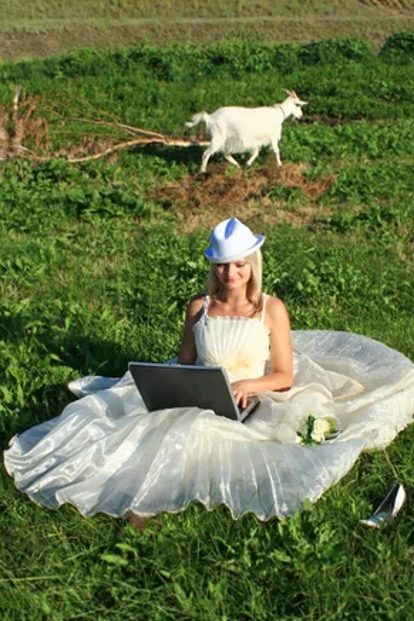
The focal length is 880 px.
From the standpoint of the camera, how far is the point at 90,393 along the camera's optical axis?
206 inches

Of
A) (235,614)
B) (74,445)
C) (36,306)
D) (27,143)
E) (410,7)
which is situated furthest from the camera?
(410,7)

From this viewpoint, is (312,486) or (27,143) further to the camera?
(27,143)

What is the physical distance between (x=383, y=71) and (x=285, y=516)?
16934 mm

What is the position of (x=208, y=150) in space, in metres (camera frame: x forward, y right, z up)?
(12.08, 0.02, 2.22)

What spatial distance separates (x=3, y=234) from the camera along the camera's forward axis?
9295 millimetres

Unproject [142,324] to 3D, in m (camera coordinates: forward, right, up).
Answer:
(6.81, -0.50, -0.10)

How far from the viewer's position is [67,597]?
11.9ft

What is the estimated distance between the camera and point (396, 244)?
8.21 meters

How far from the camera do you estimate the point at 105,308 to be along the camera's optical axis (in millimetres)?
6920

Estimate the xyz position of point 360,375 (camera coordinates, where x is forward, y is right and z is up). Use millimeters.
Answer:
(5089, 895, -377)

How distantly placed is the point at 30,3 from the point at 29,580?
38.9 metres

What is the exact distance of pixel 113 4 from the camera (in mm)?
38734

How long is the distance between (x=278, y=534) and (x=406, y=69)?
56.5 ft

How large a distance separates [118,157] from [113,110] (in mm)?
3997

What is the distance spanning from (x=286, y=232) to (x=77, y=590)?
5711 mm

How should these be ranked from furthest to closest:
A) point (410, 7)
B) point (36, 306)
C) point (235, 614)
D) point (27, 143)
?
point (410, 7) → point (27, 143) → point (36, 306) → point (235, 614)

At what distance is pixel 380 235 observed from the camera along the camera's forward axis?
854 centimetres

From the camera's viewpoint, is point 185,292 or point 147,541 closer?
point 147,541

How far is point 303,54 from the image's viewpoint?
70.7ft

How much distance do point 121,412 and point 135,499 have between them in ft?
2.98

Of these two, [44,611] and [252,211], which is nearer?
[44,611]

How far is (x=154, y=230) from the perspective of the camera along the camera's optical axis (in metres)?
9.28
